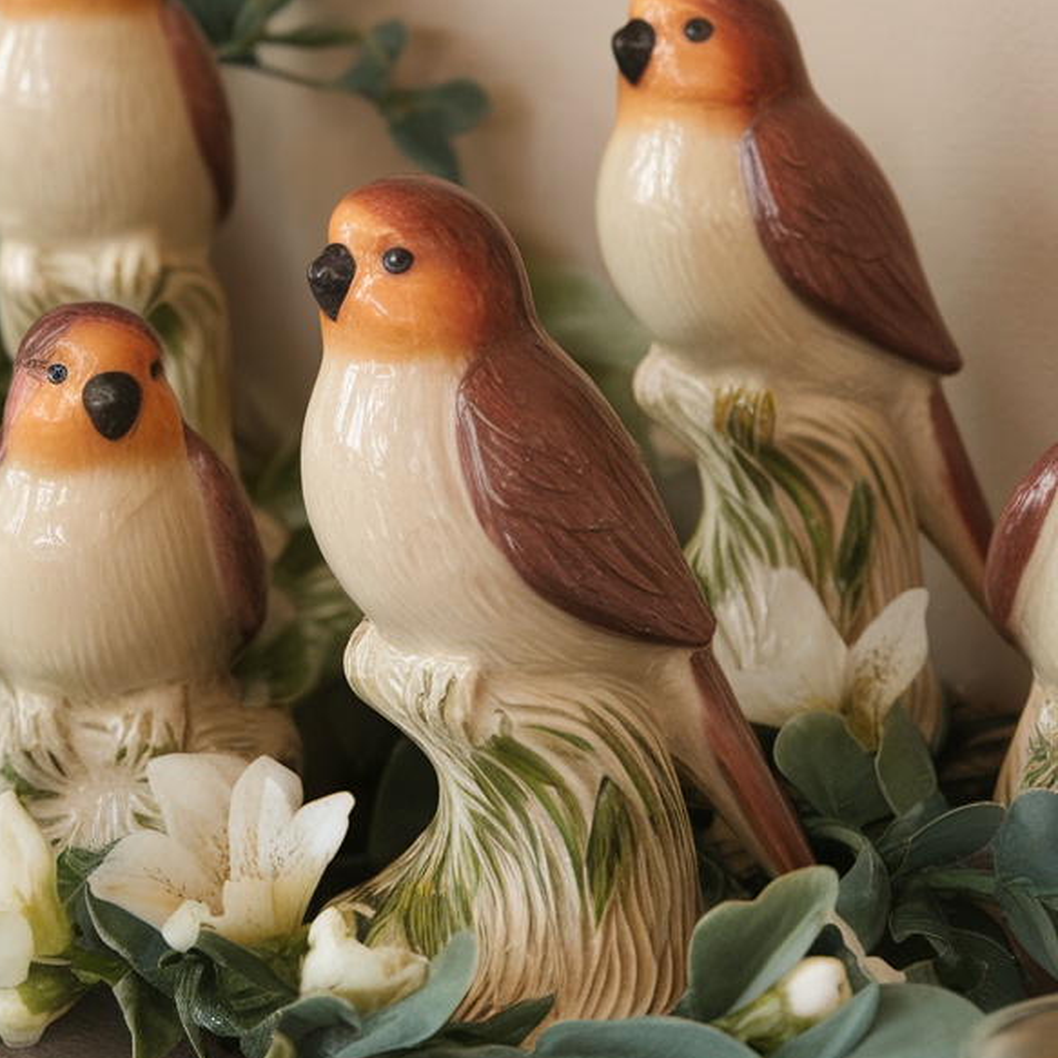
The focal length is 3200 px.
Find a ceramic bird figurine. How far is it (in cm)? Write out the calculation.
Position in the image: (514, 621)
Opposite edges: (383, 180), (636, 1009)
Apparent size = sqrt((636 - 383)^2 + (1009 - 180)^2) = 867 px
True size: about 17.5 cm
Depth = focal length * true size / apparent size = 3200 * 17.5 / 867 = 64.6 cm
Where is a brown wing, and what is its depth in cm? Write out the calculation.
Position in the image: (572, 494)
Opposite edges: (481, 356), (666, 643)
Apparent size = sqrt((666 - 481)^2 + (643 - 356)^2) = 341 px
True size: about 6.8 cm
Depth = focal length * true size / apparent size = 3200 * 6.8 / 341 = 63.8 cm
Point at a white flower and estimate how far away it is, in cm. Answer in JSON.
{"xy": [4, 919], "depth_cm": 66.7}
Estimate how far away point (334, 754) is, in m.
0.79
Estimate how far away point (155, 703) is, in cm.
72.3
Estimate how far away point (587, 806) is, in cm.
65.6
